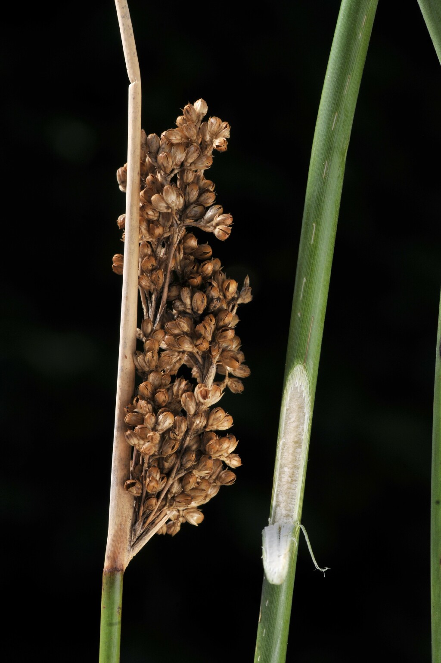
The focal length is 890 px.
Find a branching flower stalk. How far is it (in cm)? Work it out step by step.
Position in the image: (182, 331)
Endpoints: (176, 533), (186, 105)
Apparent size = √((186 − 176)² + (533 − 105)²) = 428 px
Physical size ≈ 4.1 cm
Distance from the camera = focal length × physical size ÷ apparent size = 890 × 4.1 ÷ 428 = 8.5 cm
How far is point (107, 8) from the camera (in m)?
0.112
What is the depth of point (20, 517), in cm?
11.1
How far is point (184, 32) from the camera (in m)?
0.113
